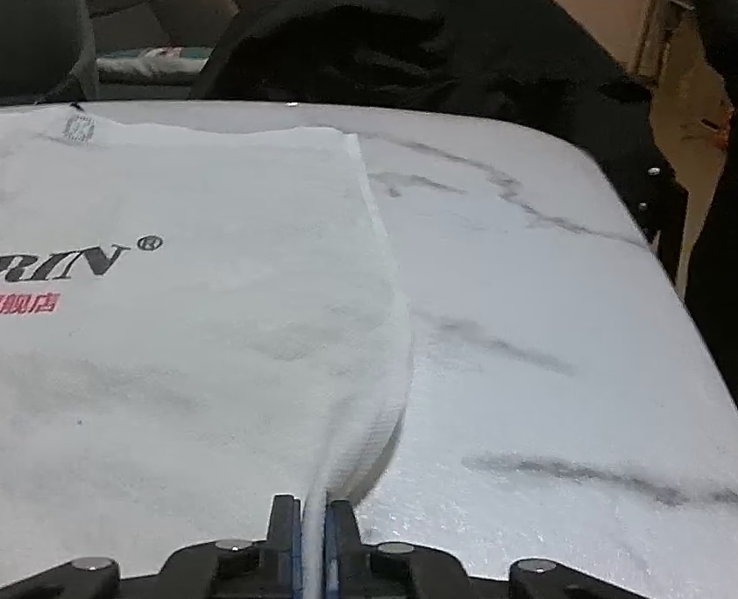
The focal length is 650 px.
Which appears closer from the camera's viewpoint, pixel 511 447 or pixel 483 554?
pixel 483 554

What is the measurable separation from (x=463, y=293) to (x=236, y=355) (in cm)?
10.7

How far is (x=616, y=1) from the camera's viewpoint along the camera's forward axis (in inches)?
161.09

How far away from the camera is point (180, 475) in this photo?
0.506 feet

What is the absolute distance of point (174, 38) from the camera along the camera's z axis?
1738mm

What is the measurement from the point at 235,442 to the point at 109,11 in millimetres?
1661

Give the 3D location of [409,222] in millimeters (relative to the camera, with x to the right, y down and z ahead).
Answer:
(20, -38, 320)

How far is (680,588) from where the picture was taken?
0.521 feet

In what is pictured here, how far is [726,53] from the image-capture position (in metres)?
0.495

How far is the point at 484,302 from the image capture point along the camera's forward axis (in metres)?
0.268

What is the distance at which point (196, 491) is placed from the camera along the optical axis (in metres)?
0.150

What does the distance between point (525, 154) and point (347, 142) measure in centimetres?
12.5

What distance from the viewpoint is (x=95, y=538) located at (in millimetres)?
135

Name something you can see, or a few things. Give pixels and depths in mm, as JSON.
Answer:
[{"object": "white shopping bag", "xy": [21, 386], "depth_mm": 173}, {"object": "marble table", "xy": [547, 316], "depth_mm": 264}]

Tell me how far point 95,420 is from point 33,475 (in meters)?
0.024

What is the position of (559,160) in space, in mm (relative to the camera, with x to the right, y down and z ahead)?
(128, -94, 419)

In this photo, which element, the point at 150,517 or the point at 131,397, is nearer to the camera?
the point at 150,517

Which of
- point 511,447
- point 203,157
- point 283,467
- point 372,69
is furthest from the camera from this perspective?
point 372,69
